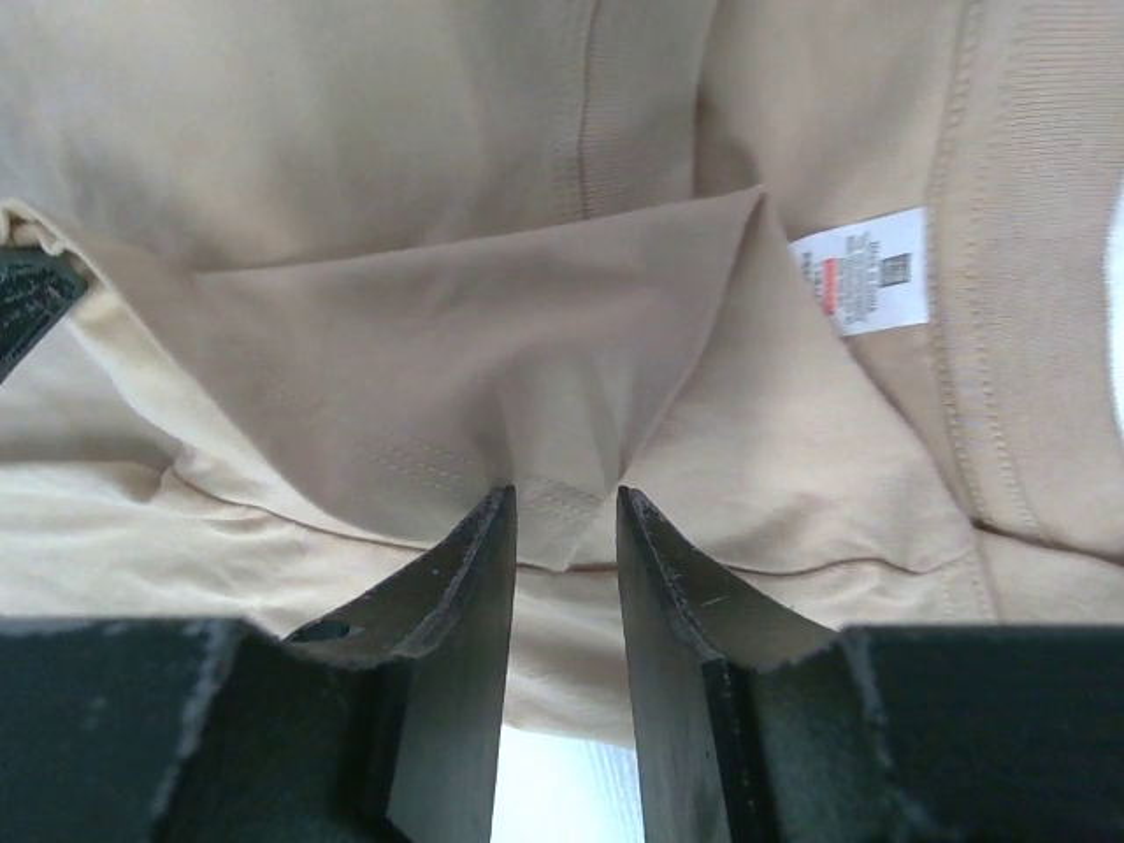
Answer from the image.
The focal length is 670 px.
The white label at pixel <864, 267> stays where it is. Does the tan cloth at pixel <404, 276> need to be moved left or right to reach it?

Right.

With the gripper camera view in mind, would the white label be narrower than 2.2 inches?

Yes.

